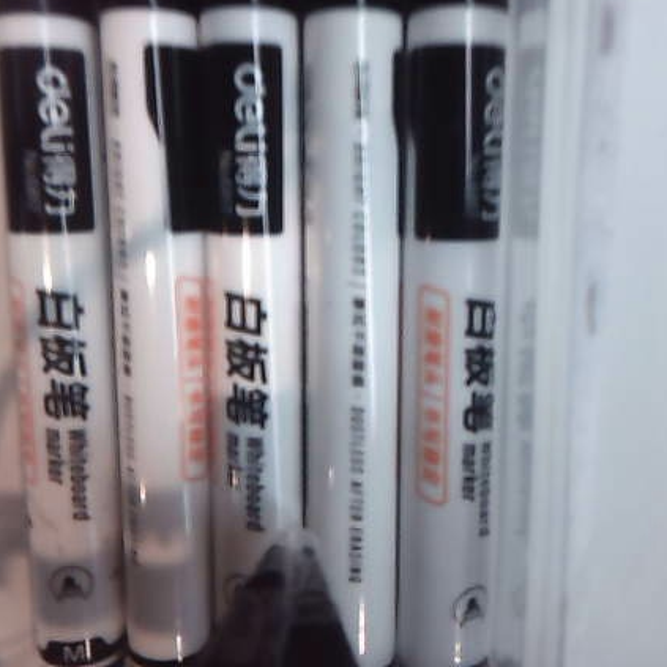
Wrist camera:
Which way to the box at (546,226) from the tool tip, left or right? right
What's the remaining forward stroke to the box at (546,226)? 3.5 centimeters
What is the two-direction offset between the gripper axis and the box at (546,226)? right 3.6 centimeters, up 3.3 centimeters
